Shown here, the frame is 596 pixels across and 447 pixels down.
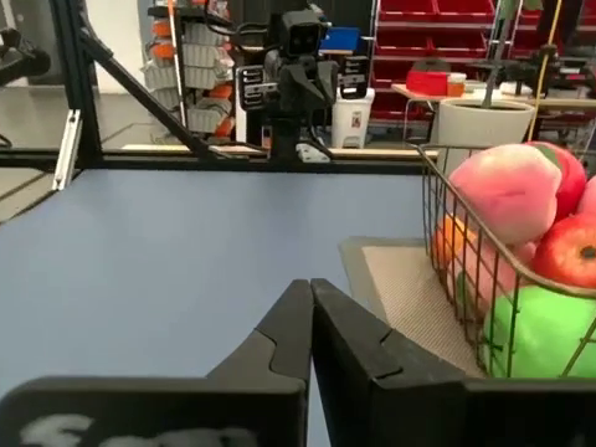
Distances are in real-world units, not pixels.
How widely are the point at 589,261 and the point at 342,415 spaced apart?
26.9cm

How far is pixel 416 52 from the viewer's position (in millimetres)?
4063

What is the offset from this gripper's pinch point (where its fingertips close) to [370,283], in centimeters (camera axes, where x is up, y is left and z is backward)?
(-4.1, -6.9, -29.7)

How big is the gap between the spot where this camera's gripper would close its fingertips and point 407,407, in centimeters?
6.3

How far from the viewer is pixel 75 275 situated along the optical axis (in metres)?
0.391

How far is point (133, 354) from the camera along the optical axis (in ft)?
0.975

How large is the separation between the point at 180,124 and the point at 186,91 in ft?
6.656

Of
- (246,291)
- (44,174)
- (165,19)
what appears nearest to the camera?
(246,291)

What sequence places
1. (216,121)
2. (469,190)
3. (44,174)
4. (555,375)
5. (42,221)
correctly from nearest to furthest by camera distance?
(555,375) < (469,190) < (42,221) < (44,174) < (216,121)

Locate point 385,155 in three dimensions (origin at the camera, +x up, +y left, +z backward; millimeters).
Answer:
(130, -166, -786)

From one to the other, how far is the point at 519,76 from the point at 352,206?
2.477 meters

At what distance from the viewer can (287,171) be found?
735mm

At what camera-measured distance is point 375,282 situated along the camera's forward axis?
1.343 feet

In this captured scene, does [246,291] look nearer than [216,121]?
Yes

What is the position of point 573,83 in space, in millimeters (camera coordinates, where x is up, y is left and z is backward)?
(816, -1598, -2451)

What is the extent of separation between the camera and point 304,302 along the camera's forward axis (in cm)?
8.8

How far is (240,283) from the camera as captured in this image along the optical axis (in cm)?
39.4

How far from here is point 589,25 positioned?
11.498 feet

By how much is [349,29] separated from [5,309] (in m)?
4.106

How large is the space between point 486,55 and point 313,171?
4.010m

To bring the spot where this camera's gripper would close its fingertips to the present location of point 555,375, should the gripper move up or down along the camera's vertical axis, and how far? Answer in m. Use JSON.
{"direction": "down", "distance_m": 0.066}

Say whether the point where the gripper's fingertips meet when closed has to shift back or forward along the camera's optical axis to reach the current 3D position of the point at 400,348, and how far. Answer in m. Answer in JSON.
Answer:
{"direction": "back", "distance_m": 0.042}

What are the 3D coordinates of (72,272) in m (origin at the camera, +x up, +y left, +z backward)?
(-0.051, 0.233, -0.396)

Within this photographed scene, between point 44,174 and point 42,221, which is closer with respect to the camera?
point 42,221

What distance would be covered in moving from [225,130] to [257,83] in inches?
96.12

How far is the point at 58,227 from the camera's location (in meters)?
0.486

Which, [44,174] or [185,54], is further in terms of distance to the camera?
[185,54]
